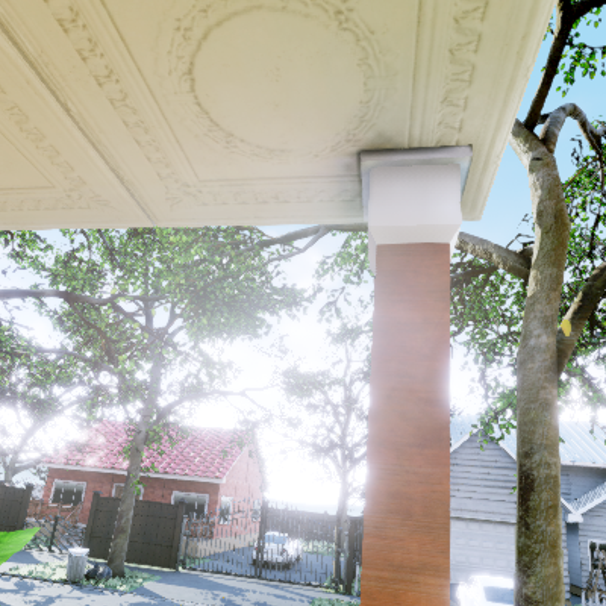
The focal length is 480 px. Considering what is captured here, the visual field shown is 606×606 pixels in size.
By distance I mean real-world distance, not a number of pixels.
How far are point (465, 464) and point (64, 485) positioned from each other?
2075 centimetres

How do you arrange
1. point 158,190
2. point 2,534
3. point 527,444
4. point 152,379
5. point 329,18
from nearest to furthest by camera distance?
point 329,18
point 158,190
point 2,534
point 527,444
point 152,379

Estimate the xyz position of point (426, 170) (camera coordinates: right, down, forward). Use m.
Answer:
(0.29, -0.30, 1.19)

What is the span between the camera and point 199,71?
3.43ft

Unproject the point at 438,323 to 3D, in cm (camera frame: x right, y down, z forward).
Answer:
(29, 5, 106)

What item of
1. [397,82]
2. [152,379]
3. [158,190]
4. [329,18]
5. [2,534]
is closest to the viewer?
[329,18]

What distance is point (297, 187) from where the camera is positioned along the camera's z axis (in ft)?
4.47

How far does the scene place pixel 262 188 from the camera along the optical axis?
1.38 m

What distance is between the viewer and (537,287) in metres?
6.28

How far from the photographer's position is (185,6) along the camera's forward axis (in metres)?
0.92

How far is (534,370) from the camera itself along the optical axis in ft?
19.1

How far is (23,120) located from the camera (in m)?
1.20

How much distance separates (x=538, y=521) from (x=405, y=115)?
215 inches

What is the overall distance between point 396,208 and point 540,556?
5390 mm

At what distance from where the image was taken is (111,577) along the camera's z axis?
561 inches

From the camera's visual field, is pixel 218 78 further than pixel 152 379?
No

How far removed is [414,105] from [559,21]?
784 cm

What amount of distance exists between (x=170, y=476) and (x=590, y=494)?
21414 millimetres

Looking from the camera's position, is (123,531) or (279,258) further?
(123,531)

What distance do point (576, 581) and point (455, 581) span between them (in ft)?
27.2

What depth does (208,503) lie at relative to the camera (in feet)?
77.1

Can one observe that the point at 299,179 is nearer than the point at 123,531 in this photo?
Yes

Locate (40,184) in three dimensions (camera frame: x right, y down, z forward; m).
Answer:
(-0.77, -0.34, 1.44)
